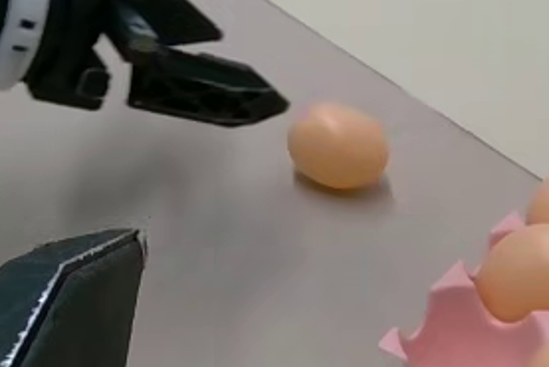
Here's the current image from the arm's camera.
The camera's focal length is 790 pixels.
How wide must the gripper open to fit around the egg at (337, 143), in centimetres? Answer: Approximately 4.9 centimetres
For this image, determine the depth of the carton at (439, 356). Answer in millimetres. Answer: Approximately 279 millimetres
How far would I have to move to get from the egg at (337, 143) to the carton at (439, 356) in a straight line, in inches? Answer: Approximately 4.9 inches
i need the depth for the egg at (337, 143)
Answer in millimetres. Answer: Approximately 364 millimetres
